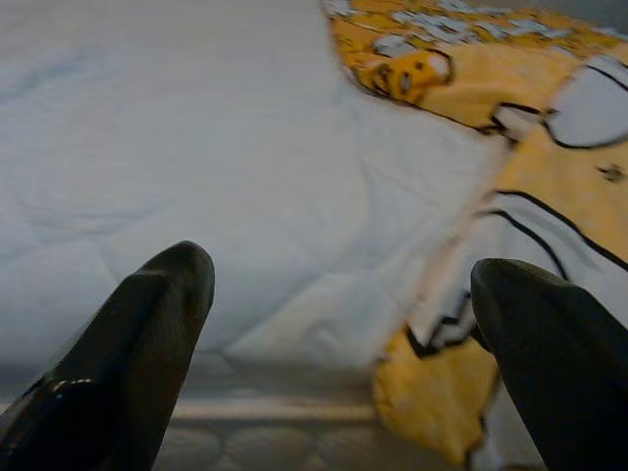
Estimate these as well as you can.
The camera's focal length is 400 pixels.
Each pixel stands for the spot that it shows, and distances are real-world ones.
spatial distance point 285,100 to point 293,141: 0.100 metres
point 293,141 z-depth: 0.395 metres
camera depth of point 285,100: 0.470 metres
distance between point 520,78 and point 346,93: 0.197 metres
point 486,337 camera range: 0.100 metres
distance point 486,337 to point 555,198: 0.257 metres
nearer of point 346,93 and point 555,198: Point 555,198
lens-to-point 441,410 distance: 0.258 metres
